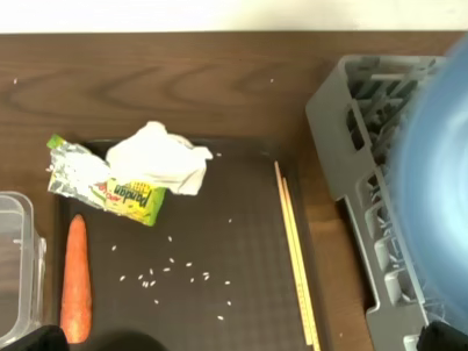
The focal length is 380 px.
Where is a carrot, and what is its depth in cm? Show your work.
Location: (76, 279)
Edge pixels: (76, 215), (76, 343)
Span in the image = 343 - 215 = 128 px
Real span ≈ 13.6 cm
Distance = focal length * real span / span in the image = 380 * 13.6 / 128 = 40.4 cm
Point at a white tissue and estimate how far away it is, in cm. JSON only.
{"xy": [166, 157], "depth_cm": 45.4}
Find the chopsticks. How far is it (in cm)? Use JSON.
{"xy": [294, 262], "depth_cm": 47.6}
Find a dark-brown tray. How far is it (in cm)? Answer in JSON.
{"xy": [218, 313], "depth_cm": 43.3}
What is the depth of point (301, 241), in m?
0.488
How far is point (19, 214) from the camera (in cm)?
35.6
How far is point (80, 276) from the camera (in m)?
0.390
